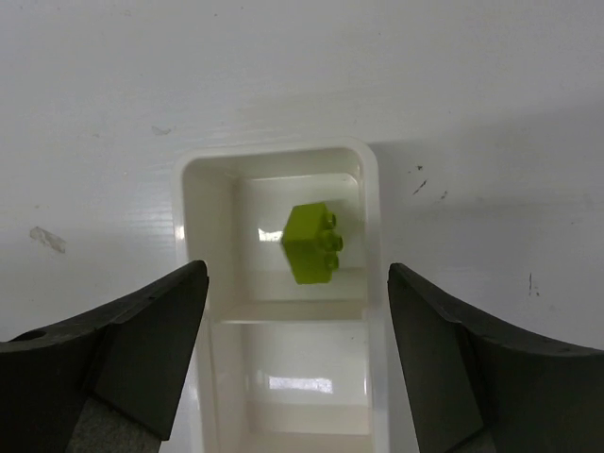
The distance between the lens and the spot at pixel <274, 276> is 23.3 cm.
Weighing the spot at pixel <199, 160> against the spot at pixel <240, 302> for camera distance, the nearer is the spot at pixel <199, 160>.
The spot at pixel <238, 113> and the spot at pixel <263, 40> are 4.7 cm apart.
The distance from the camera to the spot at pixel <263, 40> is 22.7 cm.
The z-distance from the camera to the spot at pixel <118, 209> is 25.0 cm.
The camera depth at the spot at pixel <238, 113> is 23.3 cm.
The direct distance between the spot at pixel <199, 160> and the spot at pixel <274, 276> works out to 9.0 cm.
In the real scene, the spot at pixel <240, 302> and the spot at pixel <439, 196> are separated by 13.7 cm, point to point.
